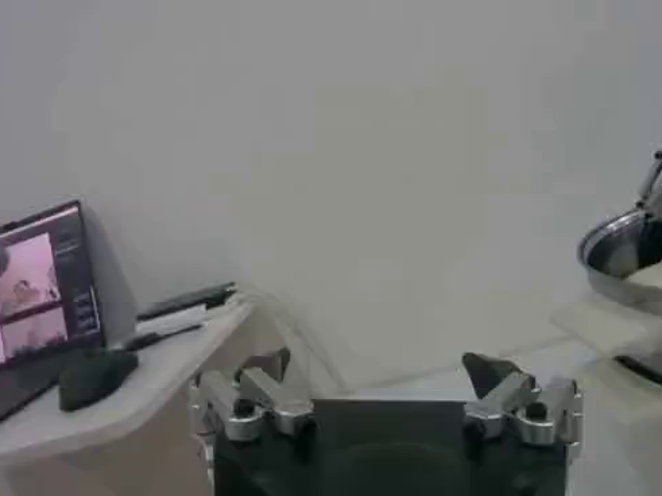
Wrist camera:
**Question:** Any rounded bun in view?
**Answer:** no

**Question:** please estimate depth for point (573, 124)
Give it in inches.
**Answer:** 23.8 inches

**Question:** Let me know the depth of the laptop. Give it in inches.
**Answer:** 31.8 inches

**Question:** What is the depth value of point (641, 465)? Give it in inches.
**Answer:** 15.0 inches

